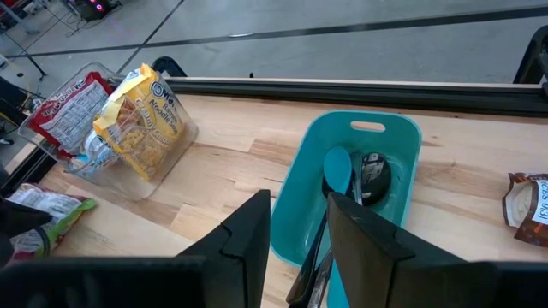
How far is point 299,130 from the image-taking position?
1.200 feet

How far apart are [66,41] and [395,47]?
472.0 cm

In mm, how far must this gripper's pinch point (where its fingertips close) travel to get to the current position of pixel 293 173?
154

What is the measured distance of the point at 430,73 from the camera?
4.619 ft

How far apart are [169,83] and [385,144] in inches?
16.70

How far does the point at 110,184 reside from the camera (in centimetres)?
44.9

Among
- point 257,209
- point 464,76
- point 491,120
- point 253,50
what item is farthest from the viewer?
point 253,50

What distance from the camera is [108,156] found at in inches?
16.48

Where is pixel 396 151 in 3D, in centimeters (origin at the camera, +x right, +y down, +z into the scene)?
(12.3, -0.5, 27.9)

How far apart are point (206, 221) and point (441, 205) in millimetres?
253

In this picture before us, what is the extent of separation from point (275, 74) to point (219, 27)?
1.084 meters

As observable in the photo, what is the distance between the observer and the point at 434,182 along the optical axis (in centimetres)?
26.5

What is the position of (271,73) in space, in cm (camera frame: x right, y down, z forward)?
(-2.3, -56.3, 189.2)

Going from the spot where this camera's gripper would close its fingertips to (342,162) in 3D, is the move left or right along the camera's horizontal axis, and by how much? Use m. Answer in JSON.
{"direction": "right", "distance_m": 0.059}

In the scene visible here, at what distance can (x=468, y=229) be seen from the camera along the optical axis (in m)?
0.234

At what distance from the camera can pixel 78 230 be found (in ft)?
1.367

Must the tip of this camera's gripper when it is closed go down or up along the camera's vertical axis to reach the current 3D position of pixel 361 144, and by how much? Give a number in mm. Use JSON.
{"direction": "up", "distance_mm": 31}

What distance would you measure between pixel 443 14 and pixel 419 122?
1.732 m

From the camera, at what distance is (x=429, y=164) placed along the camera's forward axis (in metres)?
0.277

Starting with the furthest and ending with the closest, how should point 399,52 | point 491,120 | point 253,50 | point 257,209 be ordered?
point 253,50
point 399,52
point 491,120
point 257,209

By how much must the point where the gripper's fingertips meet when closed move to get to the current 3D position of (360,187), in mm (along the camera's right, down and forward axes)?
(70, 12, 153)

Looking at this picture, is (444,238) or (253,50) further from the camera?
(253,50)

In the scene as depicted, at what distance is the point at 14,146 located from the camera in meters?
2.725

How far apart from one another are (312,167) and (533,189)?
17.3 cm

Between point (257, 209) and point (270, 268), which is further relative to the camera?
point (270, 268)

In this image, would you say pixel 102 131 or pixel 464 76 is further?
pixel 464 76

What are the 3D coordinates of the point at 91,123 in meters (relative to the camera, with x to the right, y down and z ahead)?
(-0.313, -0.055, 0.472)
